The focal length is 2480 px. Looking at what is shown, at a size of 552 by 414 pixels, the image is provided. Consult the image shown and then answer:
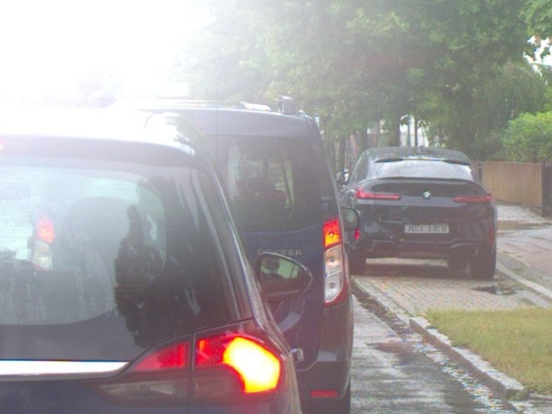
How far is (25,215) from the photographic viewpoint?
5412mm

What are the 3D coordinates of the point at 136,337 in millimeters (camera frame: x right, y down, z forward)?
(-307, 282, 5421)

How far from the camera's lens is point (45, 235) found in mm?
5395

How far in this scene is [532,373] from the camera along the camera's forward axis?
16424 millimetres

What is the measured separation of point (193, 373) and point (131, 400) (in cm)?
17

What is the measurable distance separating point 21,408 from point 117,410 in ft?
0.72

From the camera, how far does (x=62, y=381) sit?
5369 mm

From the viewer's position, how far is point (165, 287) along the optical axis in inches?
221

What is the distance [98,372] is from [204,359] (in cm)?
25

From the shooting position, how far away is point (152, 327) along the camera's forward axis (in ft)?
17.7

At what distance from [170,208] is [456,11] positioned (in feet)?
125

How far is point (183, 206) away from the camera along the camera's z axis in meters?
5.52

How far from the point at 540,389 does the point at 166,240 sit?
10.2 m

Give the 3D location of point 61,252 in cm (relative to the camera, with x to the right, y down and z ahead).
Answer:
(-47, 10, 540)

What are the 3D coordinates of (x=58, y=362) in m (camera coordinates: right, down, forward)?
(-0.47, 0.33, 5.35)

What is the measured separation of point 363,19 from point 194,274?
36.9 m

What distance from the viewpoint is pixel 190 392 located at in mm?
5471

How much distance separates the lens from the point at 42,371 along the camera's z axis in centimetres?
535
